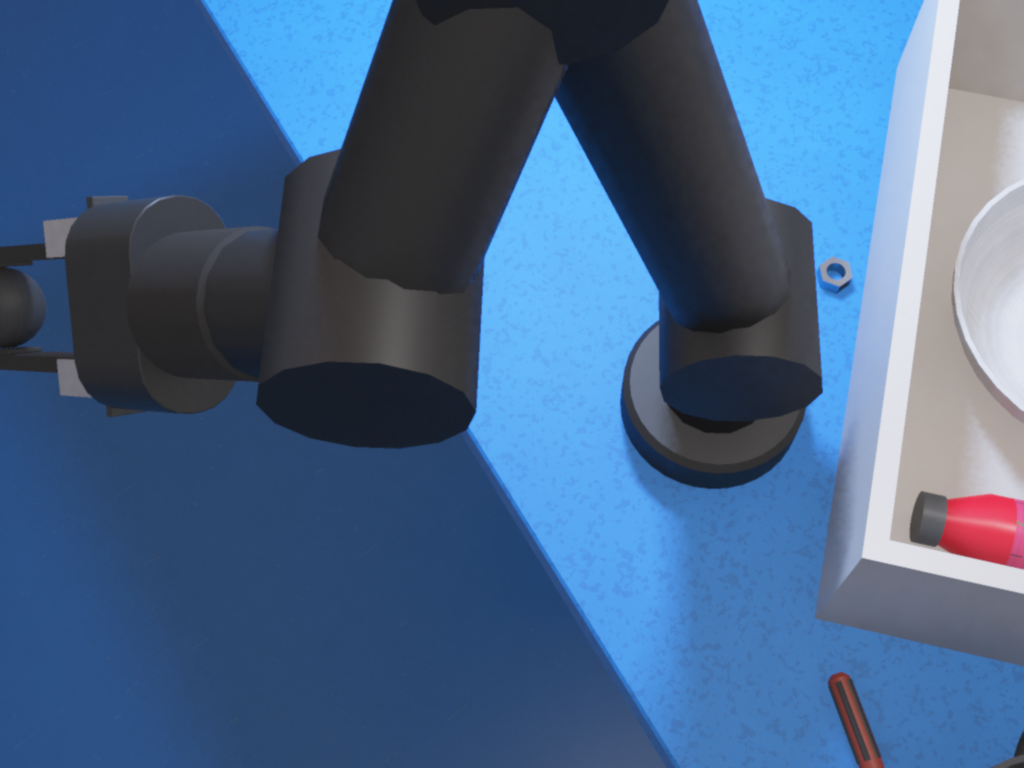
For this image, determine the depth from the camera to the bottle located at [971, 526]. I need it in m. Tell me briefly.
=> Roughly 0.74 meters.
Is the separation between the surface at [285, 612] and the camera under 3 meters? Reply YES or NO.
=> YES
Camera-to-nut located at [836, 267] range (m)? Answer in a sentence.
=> I'd estimate 0.85 meters.
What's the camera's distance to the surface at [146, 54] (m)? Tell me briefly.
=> Roughly 1.95 meters from the viewpoint.
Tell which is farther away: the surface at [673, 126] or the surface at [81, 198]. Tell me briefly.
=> the surface at [81, 198]
